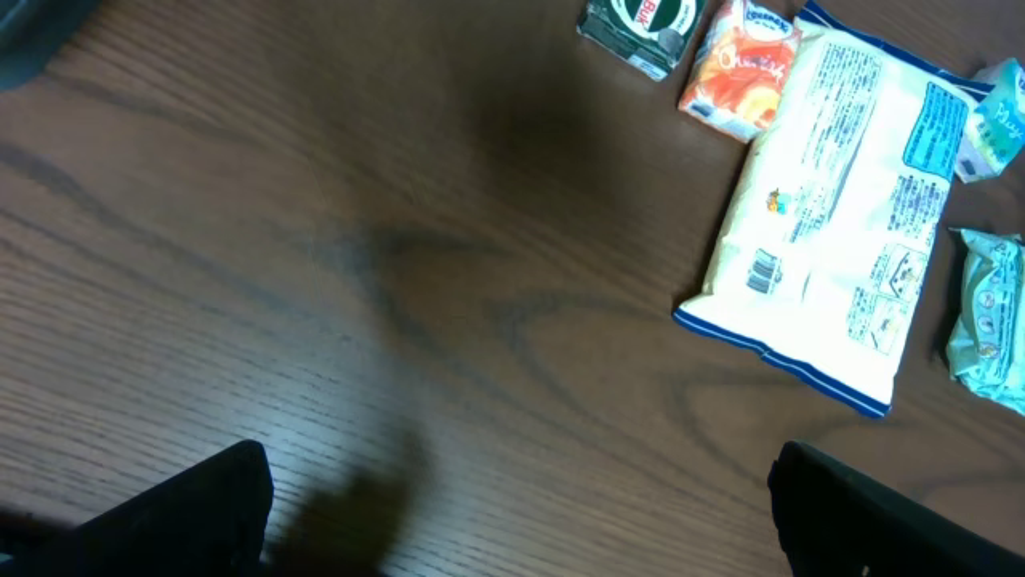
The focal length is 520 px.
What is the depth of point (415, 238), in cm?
27.8
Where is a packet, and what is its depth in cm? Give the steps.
Location: (748, 48)
Edges: (700, 49), (782, 88)
Span in pixels = √((782 - 700)² + (88 - 49)²) = 91 px
True span ≈ 5.4 cm
Distance from the camera = focal length · true span / span in pixels = 520 · 5.4 / 91 = 30.9 cm
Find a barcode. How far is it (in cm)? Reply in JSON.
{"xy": [763, 271], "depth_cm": 29.5}
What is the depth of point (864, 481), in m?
0.076
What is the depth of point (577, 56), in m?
0.309
